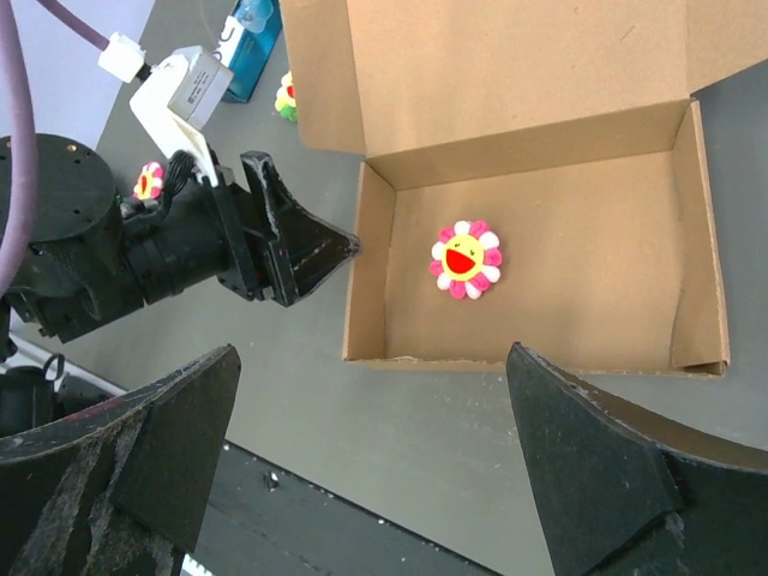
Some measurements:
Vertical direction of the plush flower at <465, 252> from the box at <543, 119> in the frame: down
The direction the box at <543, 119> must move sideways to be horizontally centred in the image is left.
